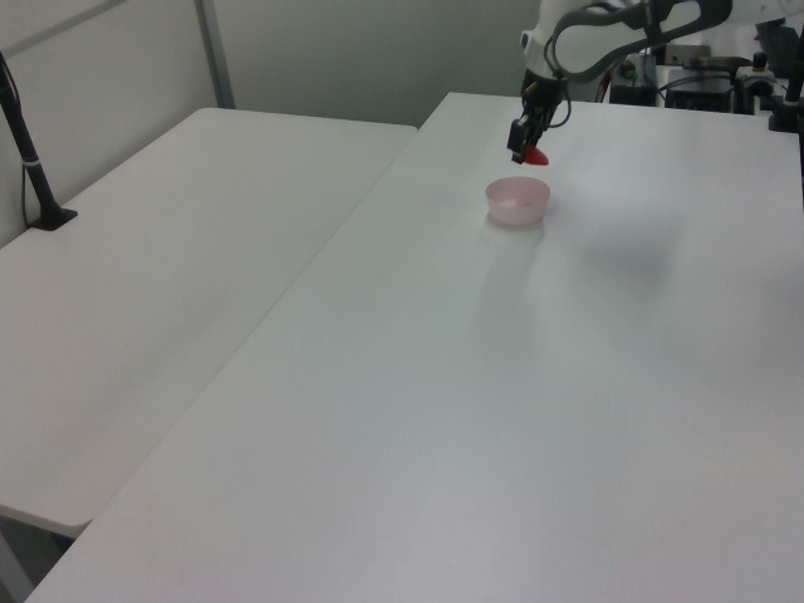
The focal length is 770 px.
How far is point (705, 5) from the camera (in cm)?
99.3
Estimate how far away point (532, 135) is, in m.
1.344
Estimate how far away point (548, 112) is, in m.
1.343
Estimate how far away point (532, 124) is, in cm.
133.2
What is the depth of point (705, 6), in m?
0.993
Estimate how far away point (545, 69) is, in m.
1.249
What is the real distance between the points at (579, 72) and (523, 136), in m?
0.210
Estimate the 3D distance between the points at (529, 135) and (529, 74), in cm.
10.8
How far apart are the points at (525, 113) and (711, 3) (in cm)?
38.3
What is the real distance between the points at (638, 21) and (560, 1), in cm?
17.2
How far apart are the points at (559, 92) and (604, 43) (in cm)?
21.0
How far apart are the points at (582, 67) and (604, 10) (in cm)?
9.0
